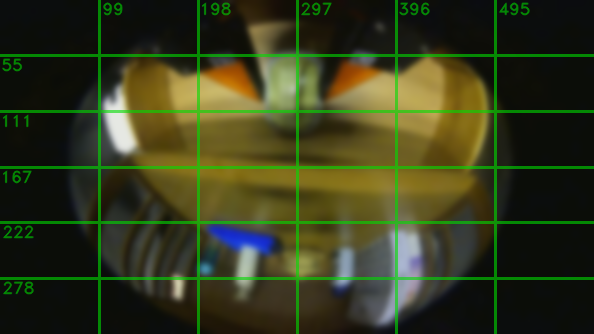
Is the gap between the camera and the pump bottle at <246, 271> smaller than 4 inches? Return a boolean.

False

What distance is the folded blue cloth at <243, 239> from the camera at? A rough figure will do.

Close to 9 inches.

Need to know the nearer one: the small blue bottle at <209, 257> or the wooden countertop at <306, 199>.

the wooden countertop

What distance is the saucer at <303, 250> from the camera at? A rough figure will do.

About 9 inches.

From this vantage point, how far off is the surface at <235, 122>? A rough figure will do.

I'd say 8 inches.

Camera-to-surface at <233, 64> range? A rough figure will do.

Around 3 inches.

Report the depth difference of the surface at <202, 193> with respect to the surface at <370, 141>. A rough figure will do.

Depth difference is -2 inches.

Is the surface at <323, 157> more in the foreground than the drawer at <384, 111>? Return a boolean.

True

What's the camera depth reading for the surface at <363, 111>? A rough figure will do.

About 7 inches.

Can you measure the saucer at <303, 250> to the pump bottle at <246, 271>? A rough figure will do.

I'd say 5 inches.

